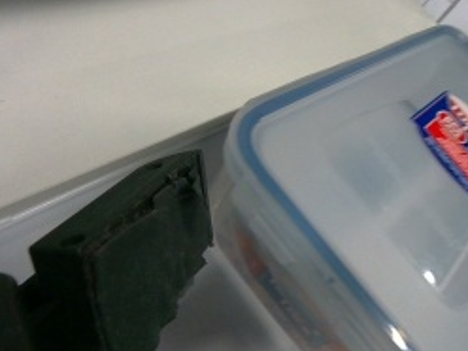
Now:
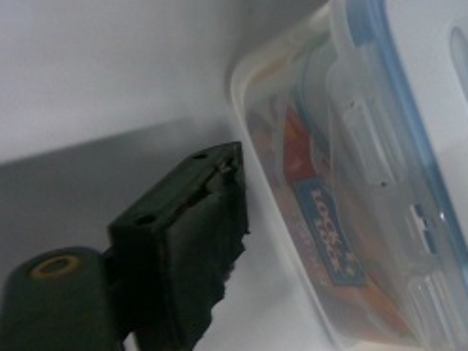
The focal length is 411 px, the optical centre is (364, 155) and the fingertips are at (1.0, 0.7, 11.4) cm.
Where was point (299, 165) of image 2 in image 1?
[255, 263]
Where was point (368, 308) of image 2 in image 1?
out of view
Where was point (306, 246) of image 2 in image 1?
[285, 322]
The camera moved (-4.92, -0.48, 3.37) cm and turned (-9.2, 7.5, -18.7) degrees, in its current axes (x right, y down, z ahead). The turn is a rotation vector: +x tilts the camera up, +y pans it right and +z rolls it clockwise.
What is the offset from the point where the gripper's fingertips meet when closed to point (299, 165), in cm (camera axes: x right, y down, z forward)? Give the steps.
Match in image 1: (255, 263)
Lens distortion: small
Corrected for the turn = (255, 263) rotated by (9.2, -7.5, 18.7) degrees = (179, 149)
Shift in x = 179 - 299 = -120 px
Pixels from centre = 179 - 364 = -185 px
Depth = (focal length * move right - pixels from centre * move ahead) / shift = (411 * (-4.92) - (-185) * 3.37) / (-120) = (-2022.12 - (-623.45)) / (-120) = -1398.67 / (-120) = 11.7 cm
Right of the camera = (x - centre x) * depth / focal length = (299 - 364) * 11.7 / 411 = -1.9 cm
Down from the camera = (y - centre y) * depth / focal length = (165 - 155) * 11.7 / 411 = 0.3 cm
Offset = (right, down, depth) - fingertips = (-1.9, 0.3, 11.7) - (1.0, 0.7, 11.4) = (-2.9, -0.4, 0.3) cm
Between the fingers? maybe
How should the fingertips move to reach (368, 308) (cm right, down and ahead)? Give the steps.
Match in image 1: out of view, so can't triangulate
Depth by eye ~ 12.1 cm
Right of the camera = (x - centre x) * depth / focal length = (368 - 364) * 12.1 / 411 = 0.1 cm
Down from the camera = (y - centre y) * depth / focal length = (308 - 155) * 12.1 / 411 = 4.5 cm
Offset = (right, down, depth) - fingertips = (0.1, 4.5, 12.1) - (1.0, 0.7, 11.4) = (-0.9, 3.8, 0.7) cm
Between the fingers? no
